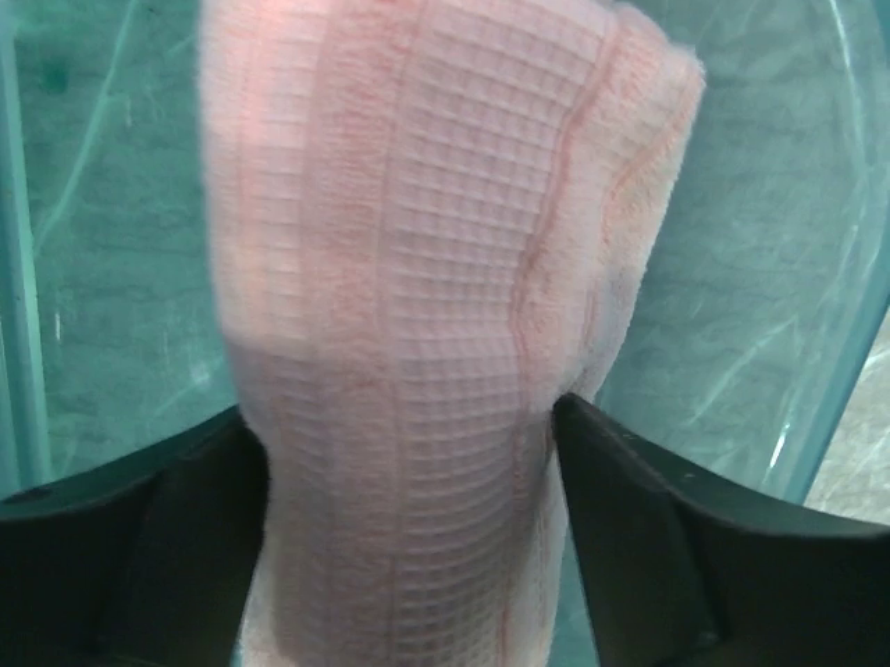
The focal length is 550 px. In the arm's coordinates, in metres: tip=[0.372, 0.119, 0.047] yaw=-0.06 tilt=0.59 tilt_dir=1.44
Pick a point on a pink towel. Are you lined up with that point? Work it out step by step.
Pink towel: pixel (440, 174)
Spot straight below the gripper: (421, 401)
Offset right in the picture ≈ 0.002 m
Offset up in the picture ≈ 0.060 m
Picture right, in the arm's axes = (cos(yaw), sin(yaw)) = (cos(-0.06), sin(-0.06)) = (0.998, -0.060)
Picture up, in the arm's axes = (-sin(yaw), cos(yaw)) = (0.060, 0.998)
Move = offset right * picture right + offset up * picture up = 0.002 * (0.998, -0.060) + 0.060 * (0.060, 0.998) = (0.006, 0.060) m
Goal = tip + move = (0.372, 0.119) + (0.006, 0.060) = (0.378, 0.179) m
Distance to move = sqrt(0.006^2 + 0.060^2) = 0.060 m
Lined up (within 0.02 m)? 0.060 >= 0.02, so no
